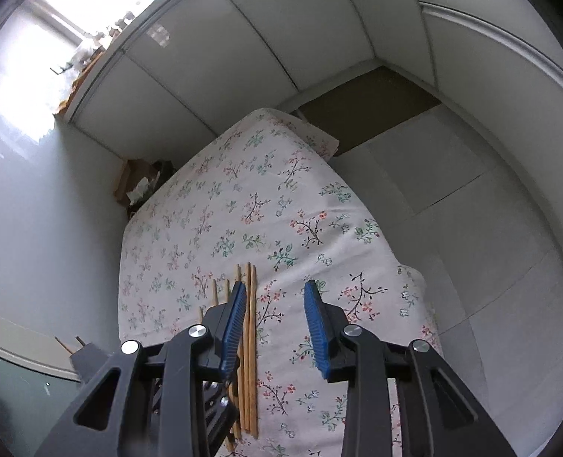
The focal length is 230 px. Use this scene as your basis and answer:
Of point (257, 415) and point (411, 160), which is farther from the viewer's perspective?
point (411, 160)

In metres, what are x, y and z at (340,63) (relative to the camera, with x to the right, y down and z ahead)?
(0.251, -0.692, 0.752)

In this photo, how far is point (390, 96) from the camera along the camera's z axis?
711mm

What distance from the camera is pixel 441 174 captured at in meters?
0.52

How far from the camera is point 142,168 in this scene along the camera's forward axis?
2.435 feet

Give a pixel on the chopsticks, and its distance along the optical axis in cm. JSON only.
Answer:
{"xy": [250, 343], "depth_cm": 26.0}

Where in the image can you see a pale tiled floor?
(483, 228)

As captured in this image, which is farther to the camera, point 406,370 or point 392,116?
point 392,116

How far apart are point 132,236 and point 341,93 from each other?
969 millimetres

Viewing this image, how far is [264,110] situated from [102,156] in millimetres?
789

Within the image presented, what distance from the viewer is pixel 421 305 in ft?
0.63

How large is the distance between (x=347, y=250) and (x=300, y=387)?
0.17 m

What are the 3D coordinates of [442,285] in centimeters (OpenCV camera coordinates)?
(37.6, 13.0, 42.2)

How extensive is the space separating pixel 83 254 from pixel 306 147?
2.411 feet

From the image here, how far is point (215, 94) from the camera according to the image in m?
0.76

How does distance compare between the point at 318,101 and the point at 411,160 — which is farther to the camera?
the point at 318,101

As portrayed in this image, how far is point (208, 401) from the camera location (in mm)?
137

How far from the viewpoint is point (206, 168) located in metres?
0.48

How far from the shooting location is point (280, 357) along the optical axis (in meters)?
0.24
